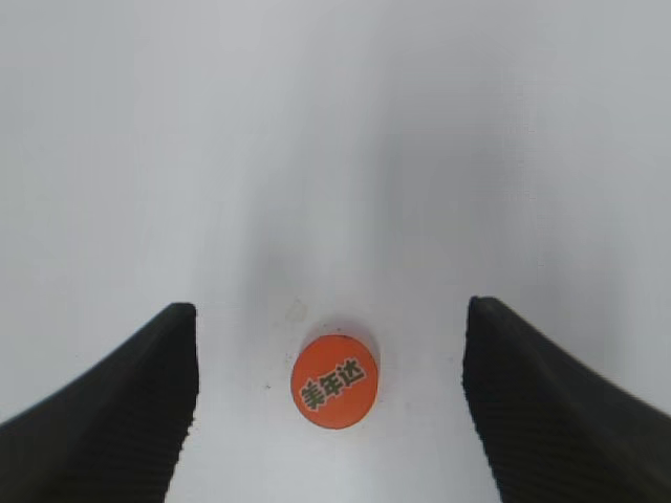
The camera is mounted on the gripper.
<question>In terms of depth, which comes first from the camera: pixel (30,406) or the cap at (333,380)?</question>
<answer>Should be the cap at (333,380).</answer>
